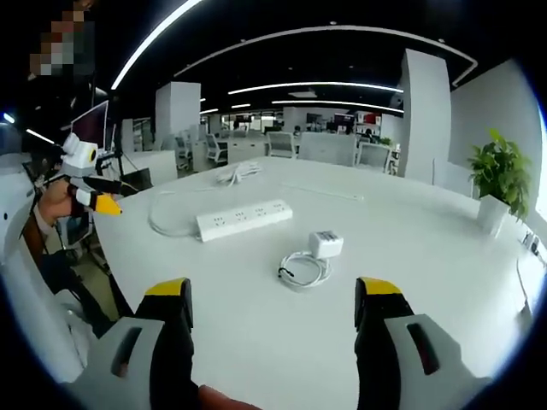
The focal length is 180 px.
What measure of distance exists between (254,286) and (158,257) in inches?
7.24

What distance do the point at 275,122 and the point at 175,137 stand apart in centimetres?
287.5

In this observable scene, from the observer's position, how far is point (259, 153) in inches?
118.04

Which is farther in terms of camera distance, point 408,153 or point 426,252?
point 408,153

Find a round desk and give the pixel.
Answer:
(444, 256)

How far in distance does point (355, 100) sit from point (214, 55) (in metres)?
4.045

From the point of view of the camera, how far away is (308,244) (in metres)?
0.293

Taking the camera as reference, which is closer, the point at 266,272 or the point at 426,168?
the point at 266,272

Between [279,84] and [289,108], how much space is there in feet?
2.767

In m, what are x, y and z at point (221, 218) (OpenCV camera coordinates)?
(-0.104, 0.028, 0.348)

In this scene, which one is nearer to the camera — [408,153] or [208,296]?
[208,296]

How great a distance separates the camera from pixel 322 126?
487.3 centimetres

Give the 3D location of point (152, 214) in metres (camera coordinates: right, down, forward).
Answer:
(-0.333, 0.029, 0.413)

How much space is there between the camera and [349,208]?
1.514ft

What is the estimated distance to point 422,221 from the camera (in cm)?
38.2

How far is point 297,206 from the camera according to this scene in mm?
477

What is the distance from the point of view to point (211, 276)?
24.0 centimetres

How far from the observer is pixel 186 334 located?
0.209 ft

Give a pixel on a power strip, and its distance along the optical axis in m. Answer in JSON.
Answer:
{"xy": [244, 219], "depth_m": 0.354}

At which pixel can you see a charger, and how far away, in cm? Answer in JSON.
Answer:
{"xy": [326, 243], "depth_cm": 26.2}
